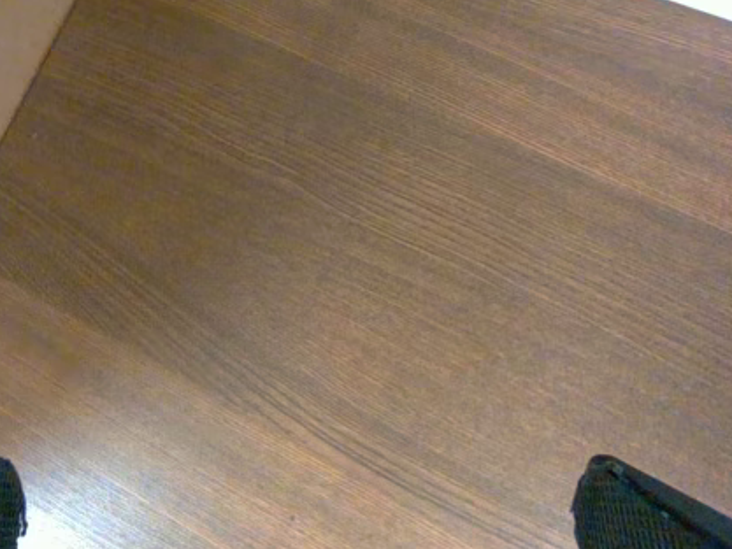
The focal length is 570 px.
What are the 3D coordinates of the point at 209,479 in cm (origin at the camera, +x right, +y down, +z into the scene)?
(-12.1, 15.9, 42.7)

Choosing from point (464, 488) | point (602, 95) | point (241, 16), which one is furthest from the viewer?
point (241, 16)

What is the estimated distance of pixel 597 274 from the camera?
433 mm

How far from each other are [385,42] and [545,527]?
387 mm

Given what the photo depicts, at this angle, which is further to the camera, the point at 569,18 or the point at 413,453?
the point at 569,18

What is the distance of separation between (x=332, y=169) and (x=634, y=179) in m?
0.225

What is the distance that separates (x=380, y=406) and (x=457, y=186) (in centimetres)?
17.7

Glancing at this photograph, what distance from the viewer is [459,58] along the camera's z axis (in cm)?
46.4

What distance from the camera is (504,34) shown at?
1.524ft

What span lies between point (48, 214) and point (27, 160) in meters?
0.056

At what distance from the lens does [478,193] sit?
447 millimetres

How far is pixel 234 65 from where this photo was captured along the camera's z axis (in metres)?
0.477

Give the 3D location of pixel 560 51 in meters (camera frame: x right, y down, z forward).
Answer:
(0.149, -0.172, 0.460)

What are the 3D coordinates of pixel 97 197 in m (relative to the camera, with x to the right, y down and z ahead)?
(-0.230, -0.066, 0.467)

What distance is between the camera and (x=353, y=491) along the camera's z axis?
420mm

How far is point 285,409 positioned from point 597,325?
0.237 metres

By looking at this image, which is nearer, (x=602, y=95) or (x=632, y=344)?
(x=632, y=344)

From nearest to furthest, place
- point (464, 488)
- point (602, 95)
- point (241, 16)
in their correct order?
point (464, 488) < point (602, 95) < point (241, 16)

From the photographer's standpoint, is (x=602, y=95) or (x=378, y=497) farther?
(x=602, y=95)

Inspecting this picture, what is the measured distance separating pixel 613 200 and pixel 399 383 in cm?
20.7

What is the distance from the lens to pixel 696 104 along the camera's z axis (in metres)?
0.447

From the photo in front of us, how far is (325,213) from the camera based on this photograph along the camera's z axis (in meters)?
0.452

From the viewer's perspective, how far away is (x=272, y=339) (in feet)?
1.444
